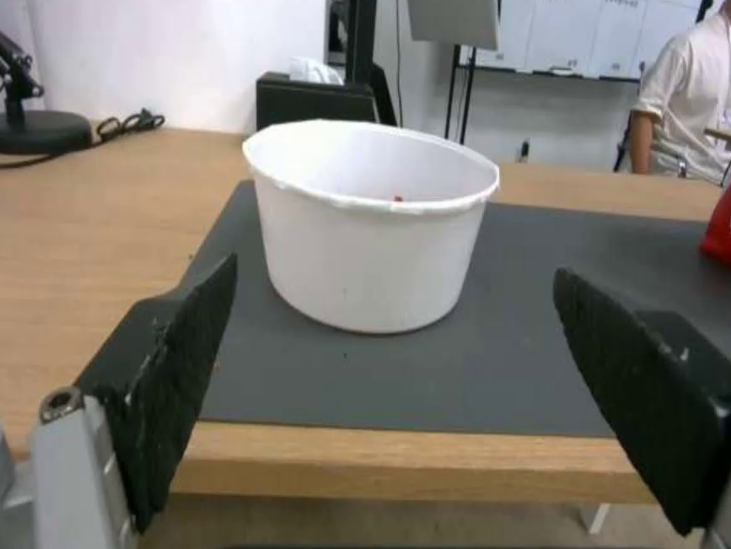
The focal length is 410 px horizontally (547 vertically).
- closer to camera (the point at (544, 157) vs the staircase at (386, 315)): not found
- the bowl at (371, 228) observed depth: 29.8 cm
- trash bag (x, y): not in this picture
